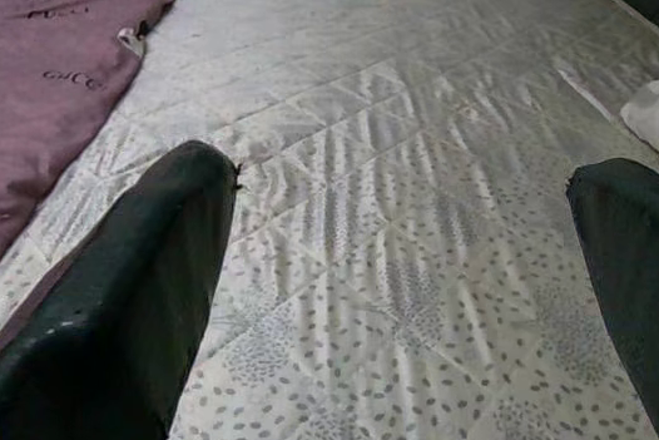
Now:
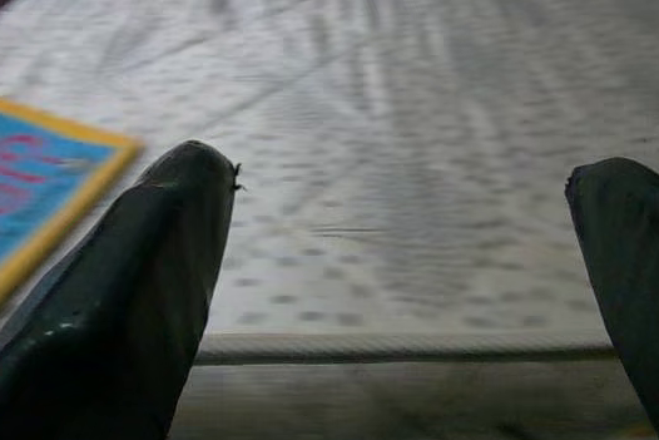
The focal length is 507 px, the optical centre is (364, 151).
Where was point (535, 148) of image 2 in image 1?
[450, 395]
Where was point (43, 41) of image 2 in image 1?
hidden
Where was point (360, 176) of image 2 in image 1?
[302, 432]
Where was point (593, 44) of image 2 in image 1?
[518, 262]
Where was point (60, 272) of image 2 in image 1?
on the gripper
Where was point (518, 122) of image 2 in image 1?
[439, 364]
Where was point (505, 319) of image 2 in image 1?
out of view
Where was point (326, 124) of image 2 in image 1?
[280, 372]
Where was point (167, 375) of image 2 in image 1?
on the gripper
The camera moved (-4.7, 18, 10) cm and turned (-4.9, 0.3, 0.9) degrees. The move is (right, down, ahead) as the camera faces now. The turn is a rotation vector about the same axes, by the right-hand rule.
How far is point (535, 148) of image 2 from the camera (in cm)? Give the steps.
Same point in image 1: (450, 395)
Lens distortion: small
Corrected for the turn = (450, 395) rotated by (4.9, -0.3, -0.9) degrees = (448, 342)
Parallax in y = 342 - 148 = 194 px
Pixels from centre = 342 - 151 = 191 px
Depth = (focal length · move down - pixels from centre · move ahead) / parallax = (507 · 18 - 191 · 10) / 194 = (9126 - 1910) / 194 = 7216 / 194 = 37.2 cm
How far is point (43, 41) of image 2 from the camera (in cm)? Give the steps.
Same point in image 1: hidden, so can't triangulate
Estimated depth ≈ 42.6 cm
